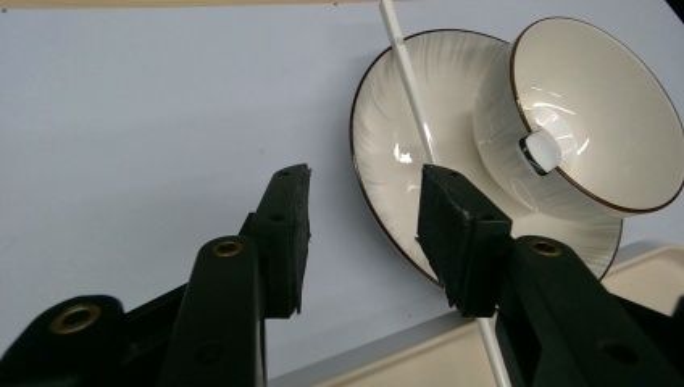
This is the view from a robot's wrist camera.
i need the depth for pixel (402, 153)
Maybe 0.219 m.
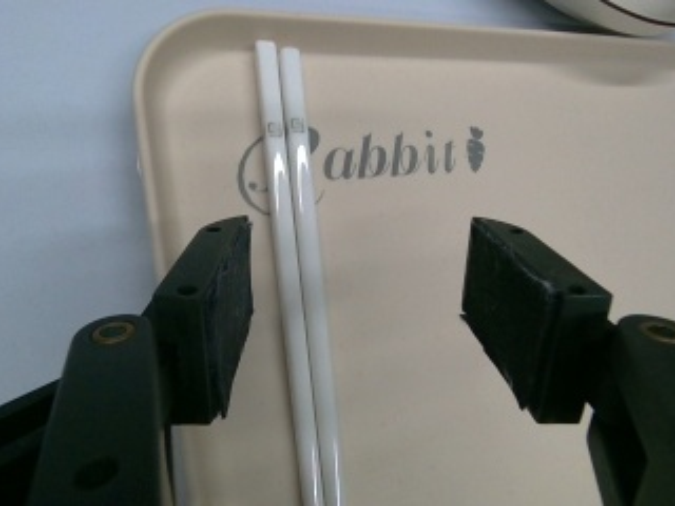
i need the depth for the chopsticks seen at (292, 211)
Maybe 0.147 m.
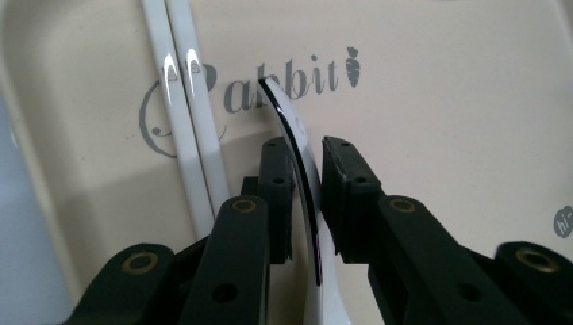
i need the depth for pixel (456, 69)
Maybe 0.174 m.
